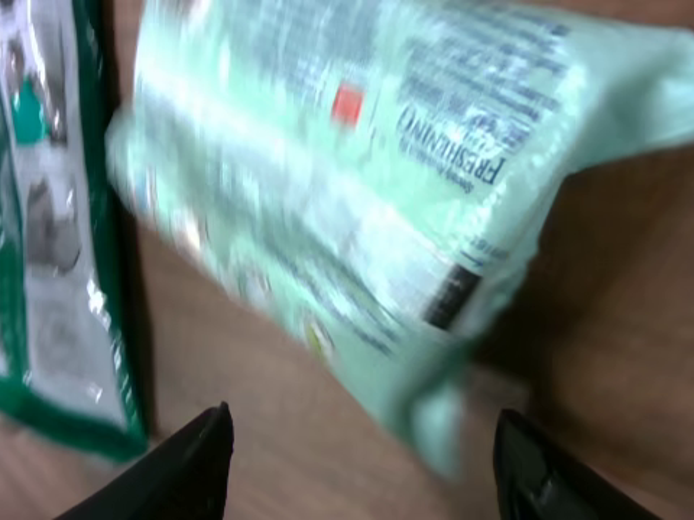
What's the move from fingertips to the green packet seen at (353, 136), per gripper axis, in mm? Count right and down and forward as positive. [-2, -56, 17]
